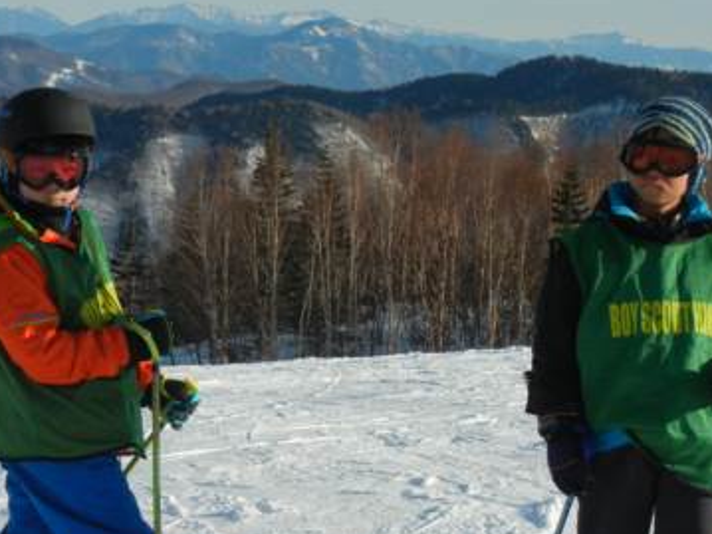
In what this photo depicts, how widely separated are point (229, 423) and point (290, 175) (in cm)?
3520

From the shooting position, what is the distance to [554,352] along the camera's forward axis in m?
3.16

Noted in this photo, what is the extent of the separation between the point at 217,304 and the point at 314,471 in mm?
35509

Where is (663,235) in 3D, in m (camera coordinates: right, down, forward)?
(0.85, -0.09, 3.15)

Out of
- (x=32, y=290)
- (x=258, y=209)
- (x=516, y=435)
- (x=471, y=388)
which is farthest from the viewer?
(x=258, y=209)

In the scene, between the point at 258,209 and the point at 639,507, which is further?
the point at 258,209

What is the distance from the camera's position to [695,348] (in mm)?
3126

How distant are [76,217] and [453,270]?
3784 cm

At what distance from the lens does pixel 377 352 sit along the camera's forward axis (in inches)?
1645

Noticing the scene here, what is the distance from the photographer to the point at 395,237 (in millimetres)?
41977

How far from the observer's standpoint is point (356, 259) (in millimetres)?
41340

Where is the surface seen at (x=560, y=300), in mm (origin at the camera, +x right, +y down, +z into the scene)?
(568, 93, 3161)

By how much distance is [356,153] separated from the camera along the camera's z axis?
4523 cm

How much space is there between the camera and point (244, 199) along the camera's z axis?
4330 centimetres

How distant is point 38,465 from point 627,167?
183 centimetres

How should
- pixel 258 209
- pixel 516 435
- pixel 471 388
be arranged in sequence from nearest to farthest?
pixel 516 435 → pixel 471 388 → pixel 258 209

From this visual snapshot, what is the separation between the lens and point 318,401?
9514mm

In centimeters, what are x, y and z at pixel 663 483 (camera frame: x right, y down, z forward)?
(85, 60, 317)

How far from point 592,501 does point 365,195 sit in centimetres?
4064

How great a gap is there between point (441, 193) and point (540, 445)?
1391 inches

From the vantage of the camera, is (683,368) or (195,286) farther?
(195,286)

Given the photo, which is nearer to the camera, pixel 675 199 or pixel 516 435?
pixel 675 199

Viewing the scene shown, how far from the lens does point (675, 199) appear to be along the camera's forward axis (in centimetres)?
318
